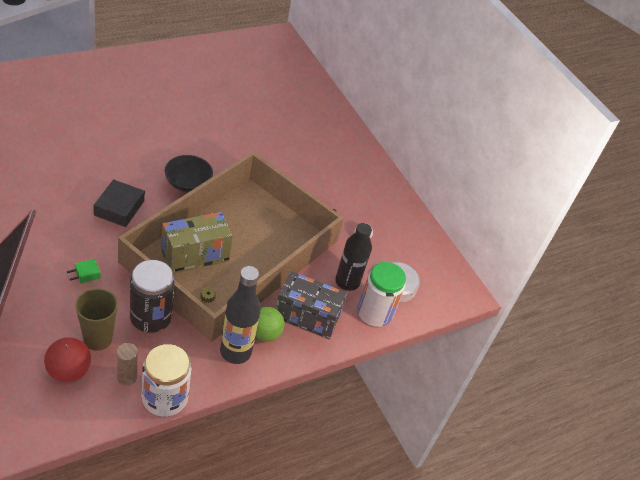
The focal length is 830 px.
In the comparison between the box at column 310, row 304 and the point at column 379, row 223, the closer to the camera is the box at column 310, row 304.
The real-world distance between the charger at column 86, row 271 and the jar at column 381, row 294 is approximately 1.9 ft.
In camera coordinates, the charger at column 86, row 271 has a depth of 5.2 ft.
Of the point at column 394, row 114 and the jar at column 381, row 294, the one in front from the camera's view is the jar at column 381, row 294.
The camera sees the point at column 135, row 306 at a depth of 4.9 ft.
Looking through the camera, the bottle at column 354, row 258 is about 5.3 ft away.
